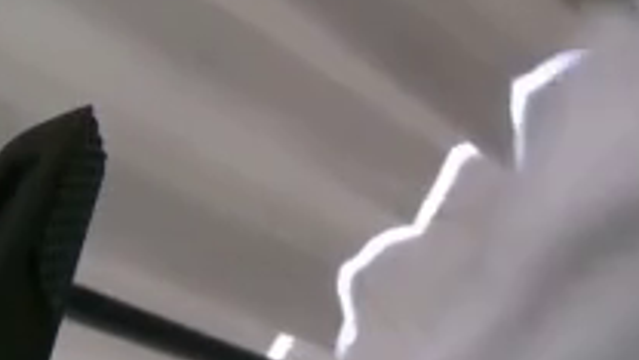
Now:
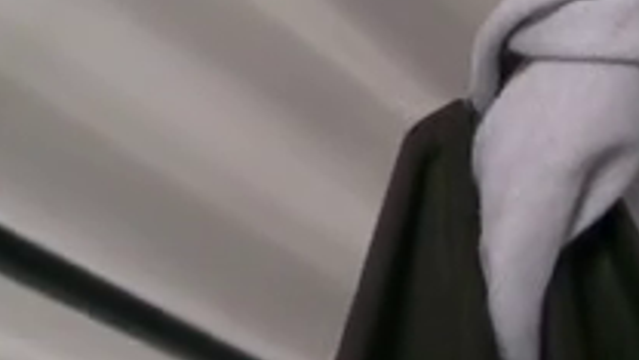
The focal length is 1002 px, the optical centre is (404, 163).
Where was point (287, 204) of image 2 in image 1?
[225, 172]
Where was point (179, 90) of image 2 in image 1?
[111, 72]
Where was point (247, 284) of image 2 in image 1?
[191, 252]
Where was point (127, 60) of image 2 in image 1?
[57, 46]
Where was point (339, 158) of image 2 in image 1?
[272, 125]
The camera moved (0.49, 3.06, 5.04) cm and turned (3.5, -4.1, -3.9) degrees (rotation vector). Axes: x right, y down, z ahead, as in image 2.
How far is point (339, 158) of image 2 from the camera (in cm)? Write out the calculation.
In image 1: (272, 125)
Lens distortion: small
Without the rotation = (272, 125) rotated by (-3.5, 4.1, 3.9) degrees = (345, 180)
Shift in y = 180 − 158 = 22 px
Pixels from centre = 180 − 163 = 17 px
Depth = (focal length × move down − pixels from centre × move ahead) / shift = (1002 × 3.06 − 17 × 5.04) / 22 = (3066.12 − 85.68) / 22 = 2980.44 / 22 = 135.5 cm
